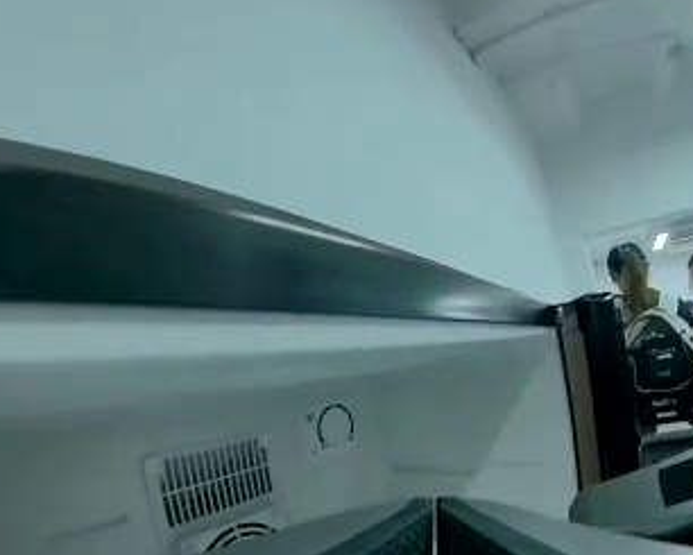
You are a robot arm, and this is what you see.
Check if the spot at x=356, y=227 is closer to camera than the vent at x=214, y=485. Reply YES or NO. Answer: NO.
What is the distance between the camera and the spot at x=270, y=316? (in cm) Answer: 6.8 centimetres.
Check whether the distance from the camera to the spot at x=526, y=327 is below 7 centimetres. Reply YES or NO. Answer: NO.
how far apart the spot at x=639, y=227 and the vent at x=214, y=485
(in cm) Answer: 341.9 centimetres.
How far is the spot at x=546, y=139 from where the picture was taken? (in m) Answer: 2.703 metres.
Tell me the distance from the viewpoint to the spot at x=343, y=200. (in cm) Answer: 57.1 centimetres.
